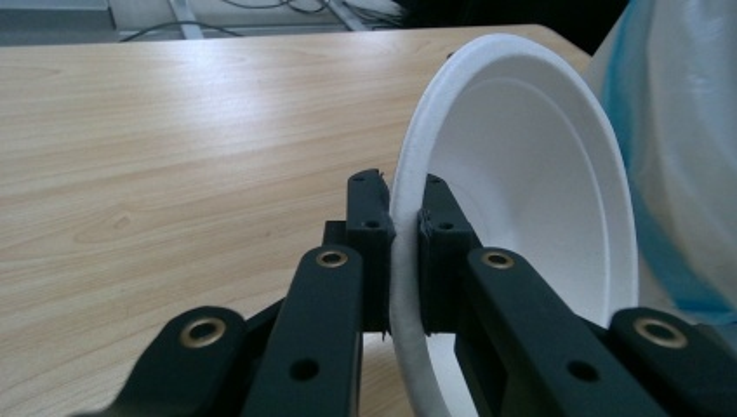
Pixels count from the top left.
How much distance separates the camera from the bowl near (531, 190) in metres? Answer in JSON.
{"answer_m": 0.192}

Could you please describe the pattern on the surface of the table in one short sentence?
The table has a light wood-grain pattern.

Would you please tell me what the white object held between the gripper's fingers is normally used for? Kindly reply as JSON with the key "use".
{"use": "holding or serving food"}

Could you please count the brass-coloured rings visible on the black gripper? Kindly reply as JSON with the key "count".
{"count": 4}

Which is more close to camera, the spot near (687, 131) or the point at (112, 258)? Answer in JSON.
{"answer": "spot near (687, 131)"}

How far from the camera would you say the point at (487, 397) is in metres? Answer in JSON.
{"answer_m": 0.068}

